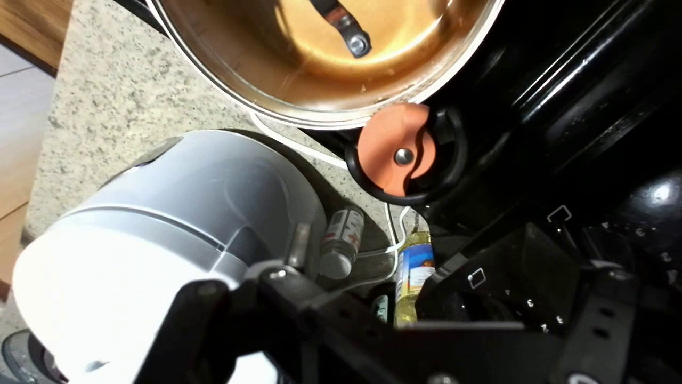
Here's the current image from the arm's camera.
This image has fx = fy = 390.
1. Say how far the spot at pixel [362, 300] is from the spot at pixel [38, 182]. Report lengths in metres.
0.541 m.
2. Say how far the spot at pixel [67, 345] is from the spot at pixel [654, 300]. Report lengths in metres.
0.456 m.
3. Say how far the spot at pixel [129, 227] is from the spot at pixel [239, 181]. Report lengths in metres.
0.122 m.
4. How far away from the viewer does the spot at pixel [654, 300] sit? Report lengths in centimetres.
11.2 cm.
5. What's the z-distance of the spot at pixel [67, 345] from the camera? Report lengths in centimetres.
37.5 cm.
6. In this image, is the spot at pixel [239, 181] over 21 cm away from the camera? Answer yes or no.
Yes.
